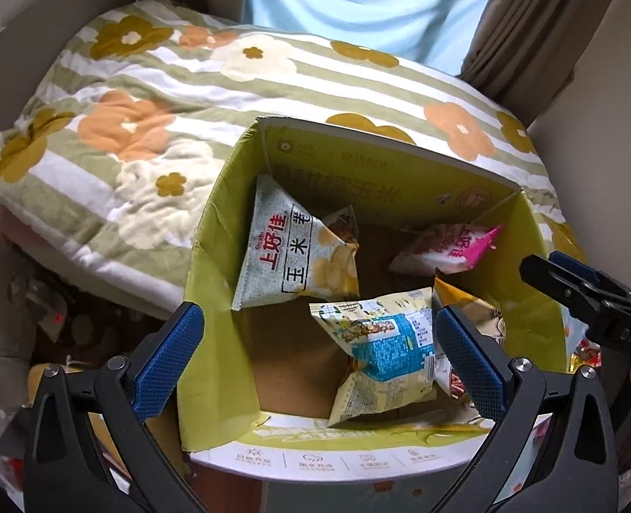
which one closer to camera, the striped flowered quilt at (x=151, y=133) or the grey corn-chip bag at (x=289, y=253)?
The grey corn-chip bag
How far away from the viewer does the spot at (x=192, y=146) sit?
Roughly 0.553 meters
Next: the spot at (x=538, y=172) or the pink-edged bag at (x=450, y=249), which is closer to the camera?
The pink-edged bag at (x=450, y=249)
how about the green cardboard box at (x=214, y=240), is it farther than 0.07 meters from the camera
Reply YES or NO.
YES
what depth is the spot at (x=260, y=11) at
Roughly 0.836 meters
In this picture, how far from the camera is the spot at (x=259, y=240)?
Roughly 0.217 meters
How much farther off is the spot at (x=440, y=139) than the spot at (x=215, y=293)?
Roughly 0.570 meters
